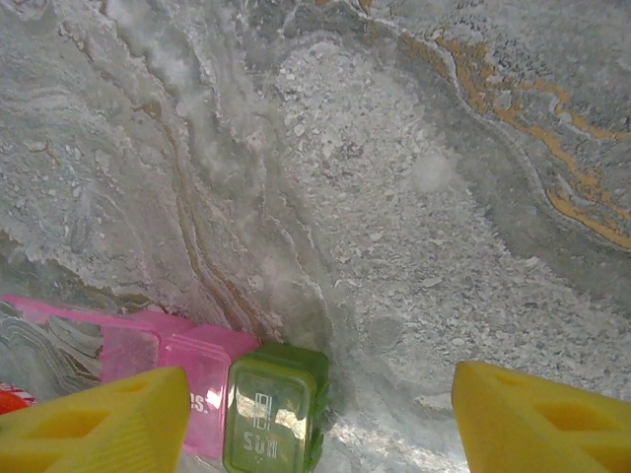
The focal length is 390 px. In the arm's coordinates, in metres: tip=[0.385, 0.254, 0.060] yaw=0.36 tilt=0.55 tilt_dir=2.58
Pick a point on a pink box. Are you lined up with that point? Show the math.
Pink box: at (143, 342)
Spot straight below the gripper: (363, 338)
Offset right in the picture ≈ -0.076 m
Offset up in the picture ≈ -0.002 m
Picture right, in the arm's axes = (cos(yaw), sin(yaw)) = (cos(0.36), sin(0.36)) = (0.936, 0.352)
Picture up, in the arm's axes = (-sin(yaw), cos(yaw)) = (-0.352, 0.936)
Move = offset right × picture right + offset up × picture up = -0.076 × (0.936, 0.352) + (-0.002) × (-0.352, 0.936) = (-0.070, -0.029) m
Goal = tip + move = (0.385, 0.254) + (-0.070, -0.029) = (0.315, 0.225) m
Distance to move = √((-0.070)² + (-0.029)²) = 0.076 m
Lined up (within 0.02 m)? 0.076 ≥ 0.02, so no
